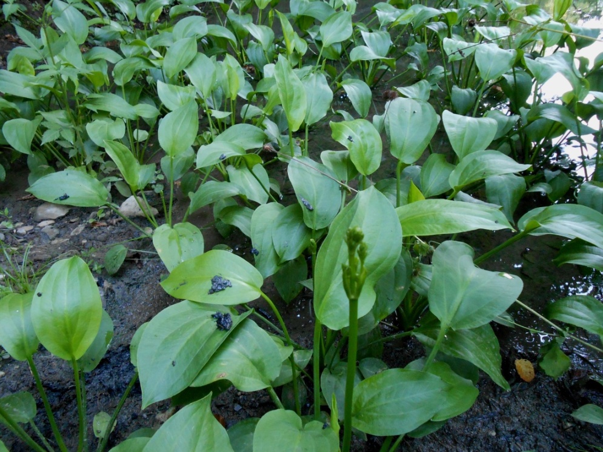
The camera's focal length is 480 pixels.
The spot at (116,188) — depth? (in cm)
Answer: Depth: 99.9 centimetres.
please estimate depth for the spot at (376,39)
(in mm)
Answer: 1104 millimetres.
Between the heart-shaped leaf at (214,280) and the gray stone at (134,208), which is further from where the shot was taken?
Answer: The gray stone is the farther one.
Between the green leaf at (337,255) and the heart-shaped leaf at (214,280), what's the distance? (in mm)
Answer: Looks like 144 millimetres.
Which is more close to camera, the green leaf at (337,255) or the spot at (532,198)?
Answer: Should be the green leaf at (337,255).
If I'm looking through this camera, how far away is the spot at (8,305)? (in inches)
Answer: Its depth is about 21.8 inches.
